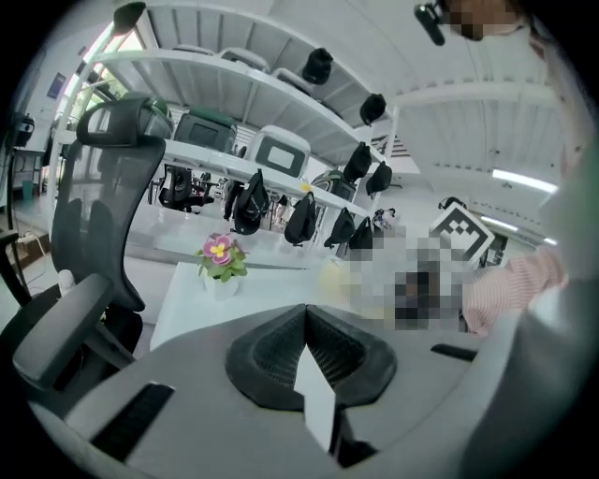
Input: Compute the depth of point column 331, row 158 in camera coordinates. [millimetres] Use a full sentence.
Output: Measured from the camera, point column 331, row 158 is 1204 millimeters away.
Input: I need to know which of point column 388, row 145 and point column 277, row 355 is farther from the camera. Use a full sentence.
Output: Depth comparison of point column 388, row 145 and point column 277, row 355: the farther is point column 388, row 145.
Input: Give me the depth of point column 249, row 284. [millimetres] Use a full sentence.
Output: The estimated depth of point column 249, row 284 from the camera is 387 millimeters.
